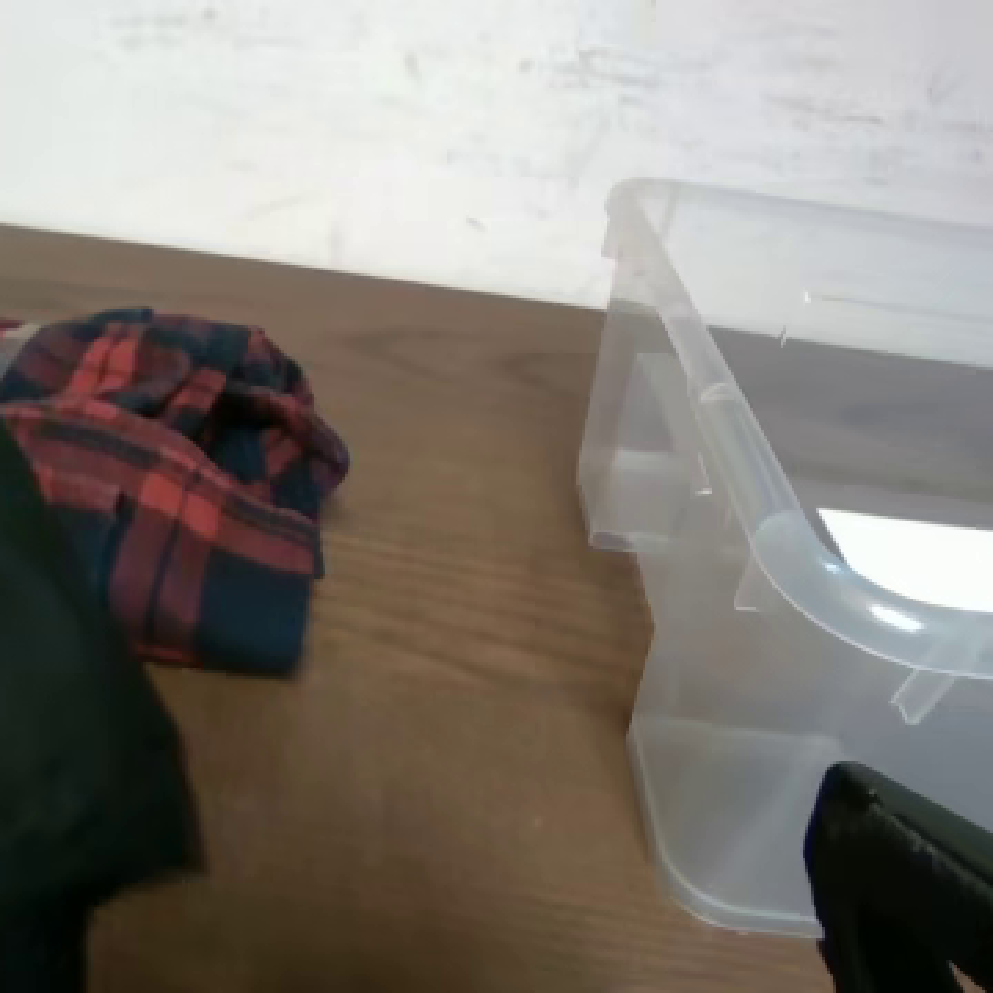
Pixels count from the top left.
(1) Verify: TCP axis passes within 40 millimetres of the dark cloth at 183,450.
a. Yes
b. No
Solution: b
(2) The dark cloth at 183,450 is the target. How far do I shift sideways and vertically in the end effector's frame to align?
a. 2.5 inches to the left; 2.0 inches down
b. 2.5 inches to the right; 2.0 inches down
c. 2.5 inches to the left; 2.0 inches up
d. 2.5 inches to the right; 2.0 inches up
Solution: a
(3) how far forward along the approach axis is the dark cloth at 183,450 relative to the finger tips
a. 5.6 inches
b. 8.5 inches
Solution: b
